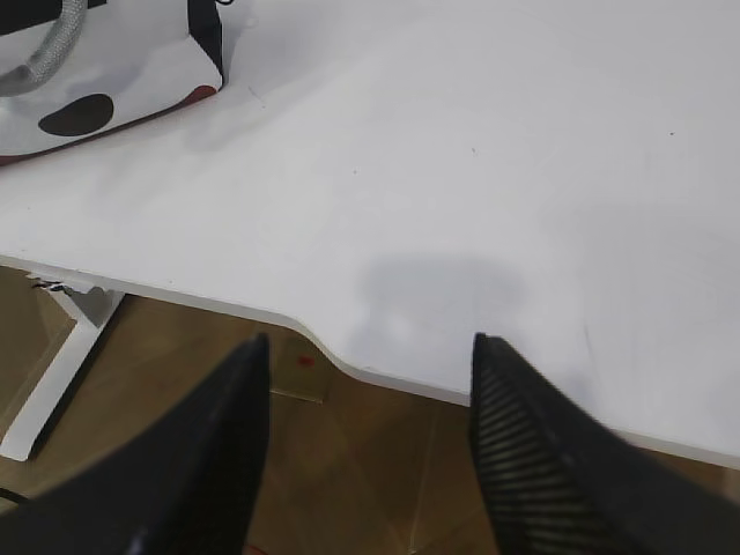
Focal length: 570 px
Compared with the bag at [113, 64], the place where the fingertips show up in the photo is lower.
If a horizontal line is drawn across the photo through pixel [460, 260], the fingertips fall below it.
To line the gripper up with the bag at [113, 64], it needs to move 183 mm to the left.
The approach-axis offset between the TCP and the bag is 356 mm.
